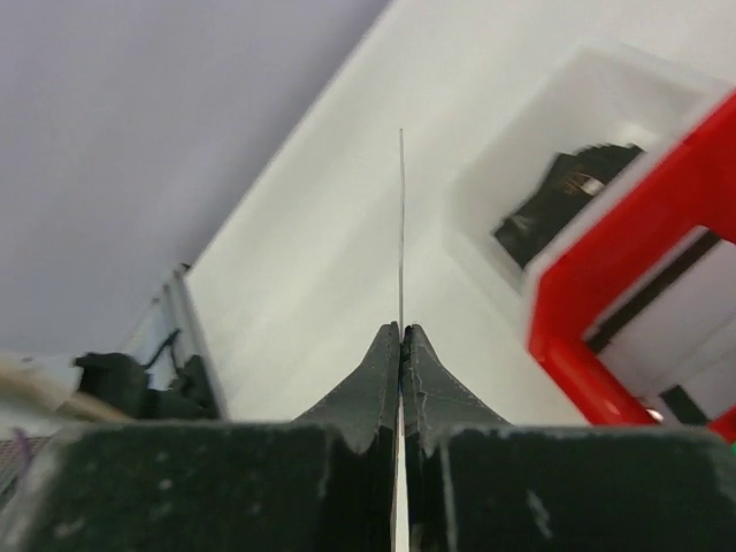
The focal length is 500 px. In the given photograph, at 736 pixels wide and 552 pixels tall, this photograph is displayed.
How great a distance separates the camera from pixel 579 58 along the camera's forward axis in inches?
12.77

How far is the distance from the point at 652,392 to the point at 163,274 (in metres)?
0.74

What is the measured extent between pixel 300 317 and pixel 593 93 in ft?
1.17

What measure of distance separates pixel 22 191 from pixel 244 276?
12.22 inches

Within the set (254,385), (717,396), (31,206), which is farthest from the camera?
(31,206)

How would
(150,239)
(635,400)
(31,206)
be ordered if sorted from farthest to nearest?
(150,239) → (31,206) → (635,400)

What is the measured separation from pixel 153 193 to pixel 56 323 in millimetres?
257

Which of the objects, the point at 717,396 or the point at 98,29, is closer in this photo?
the point at 717,396

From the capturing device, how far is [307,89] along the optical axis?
757 mm

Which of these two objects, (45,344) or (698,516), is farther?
(45,344)

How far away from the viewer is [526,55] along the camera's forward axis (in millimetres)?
469

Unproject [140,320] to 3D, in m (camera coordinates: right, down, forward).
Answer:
(-0.368, 0.073, 0.839)

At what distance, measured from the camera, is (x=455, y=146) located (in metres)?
0.49

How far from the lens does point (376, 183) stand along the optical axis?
1.806 feet

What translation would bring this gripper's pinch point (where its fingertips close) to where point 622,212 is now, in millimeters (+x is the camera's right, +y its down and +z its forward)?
(125, -51, 104)

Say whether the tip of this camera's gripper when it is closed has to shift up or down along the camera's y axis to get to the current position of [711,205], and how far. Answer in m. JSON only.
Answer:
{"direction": "up", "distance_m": 0.058}

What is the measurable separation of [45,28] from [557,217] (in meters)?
0.62

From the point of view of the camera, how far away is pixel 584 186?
0.34 m

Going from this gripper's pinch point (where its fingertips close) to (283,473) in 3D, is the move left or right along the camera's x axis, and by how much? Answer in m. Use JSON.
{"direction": "left", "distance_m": 0.016}

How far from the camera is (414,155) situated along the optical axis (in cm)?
52.4

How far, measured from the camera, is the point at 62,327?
803 millimetres

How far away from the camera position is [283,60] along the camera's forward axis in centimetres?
72.2

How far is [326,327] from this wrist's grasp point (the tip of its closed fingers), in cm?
36.4

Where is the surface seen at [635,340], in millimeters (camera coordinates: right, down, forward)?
(156, 38, 277)

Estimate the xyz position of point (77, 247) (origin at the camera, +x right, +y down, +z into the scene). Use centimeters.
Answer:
(-41.7, -4.0, 74.8)

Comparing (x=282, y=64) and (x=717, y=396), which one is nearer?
(x=717, y=396)

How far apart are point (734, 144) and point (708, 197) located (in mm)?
33
